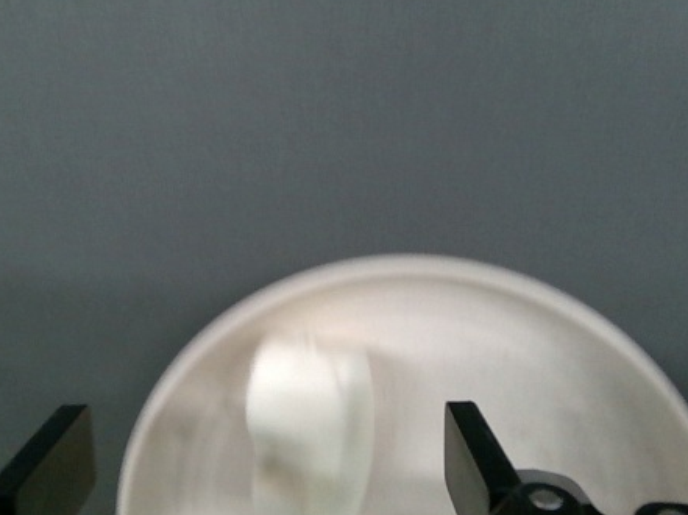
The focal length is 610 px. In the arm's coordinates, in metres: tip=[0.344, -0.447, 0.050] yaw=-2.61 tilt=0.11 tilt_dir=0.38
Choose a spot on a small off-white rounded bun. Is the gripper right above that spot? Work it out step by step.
Small off-white rounded bun: pixel (308, 422)
Going straight down, the gripper lands at: (293, 385)
Offset right in the image ~ 0.005 m
Offset up in the image ~ -0.013 m
Image right, in the arm's axes = (cos(yaw), sin(yaw)) = (cos(-2.61), sin(-2.61)) = (-0.862, -0.507)
Image up, in the arm's axes = (-sin(yaw), cos(yaw)) = (0.507, -0.862)
Move = offset right * image right + offset up * image up = 0.005 * (-0.862, -0.507) + (-0.013) * (0.507, -0.862) = (-0.011, 0.009) m
Goal = tip + move = (0.344, -0.447) + (-0.011, 0.009) = (0.333, -0.438) m
Length of the move = sqrt((-0.011)**2 + 0.009**2) = 0.014 m
Lined up (within 0.02 m)? 0.014 < 0.02, so yes
